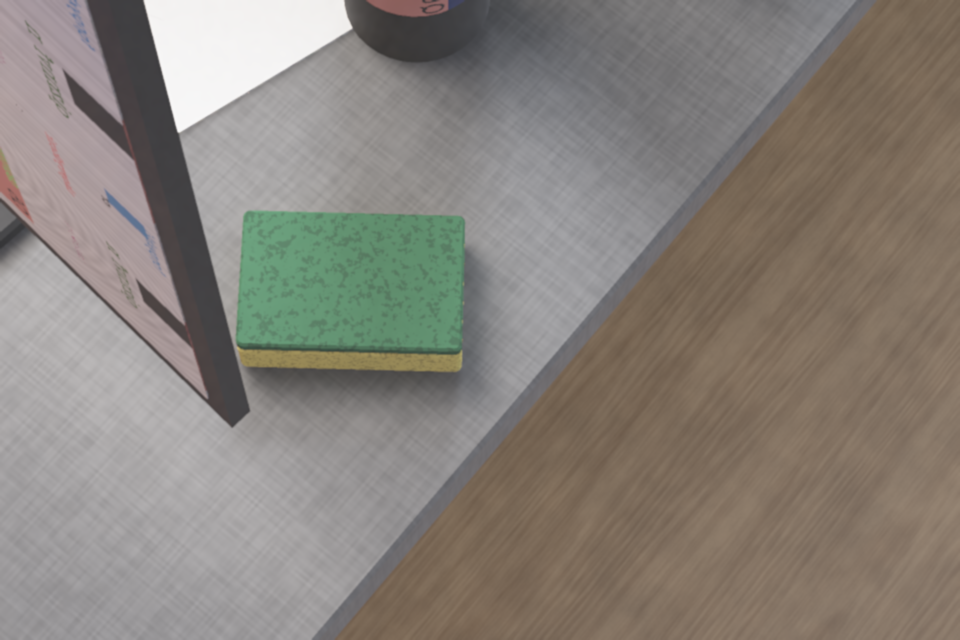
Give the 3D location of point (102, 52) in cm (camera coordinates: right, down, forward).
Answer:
(-8.1, -5.7, 49.2)

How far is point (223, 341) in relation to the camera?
2.154ft

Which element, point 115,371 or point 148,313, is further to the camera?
point 115,371

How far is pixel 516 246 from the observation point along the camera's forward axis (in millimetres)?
904

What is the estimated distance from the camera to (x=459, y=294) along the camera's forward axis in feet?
2.848

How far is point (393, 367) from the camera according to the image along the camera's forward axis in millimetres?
880

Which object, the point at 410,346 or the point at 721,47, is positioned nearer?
the point at 410,346

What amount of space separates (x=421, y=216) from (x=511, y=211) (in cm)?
4.6

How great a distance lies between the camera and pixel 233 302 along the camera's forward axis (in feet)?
2.932

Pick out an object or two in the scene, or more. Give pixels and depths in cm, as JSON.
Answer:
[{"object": "sponge", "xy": [351, 291], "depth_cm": 86.8}]

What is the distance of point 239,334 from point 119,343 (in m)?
0.056

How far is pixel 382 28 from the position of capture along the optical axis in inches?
35.73

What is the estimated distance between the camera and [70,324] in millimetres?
890

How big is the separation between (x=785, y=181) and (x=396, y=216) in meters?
0.765

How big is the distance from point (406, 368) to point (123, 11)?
42.6 cm

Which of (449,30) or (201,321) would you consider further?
(449,30)

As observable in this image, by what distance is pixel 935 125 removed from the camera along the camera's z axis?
5.306 feet

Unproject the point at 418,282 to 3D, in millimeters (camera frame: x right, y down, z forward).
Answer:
(-23, -14, 870)
